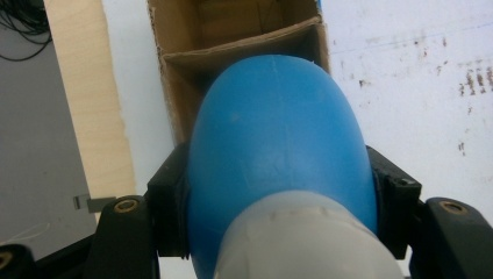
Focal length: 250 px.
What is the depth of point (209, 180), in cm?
7.7
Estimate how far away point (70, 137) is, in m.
1.064
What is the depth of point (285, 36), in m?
0.151
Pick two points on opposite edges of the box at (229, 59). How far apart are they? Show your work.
Actual size ≈ 9.9 cm
Endpoints: (160, 72), (326, 42)
Size in the image = sqrt((326 - 160)^2 + (72 - 42)^2) = 169 px
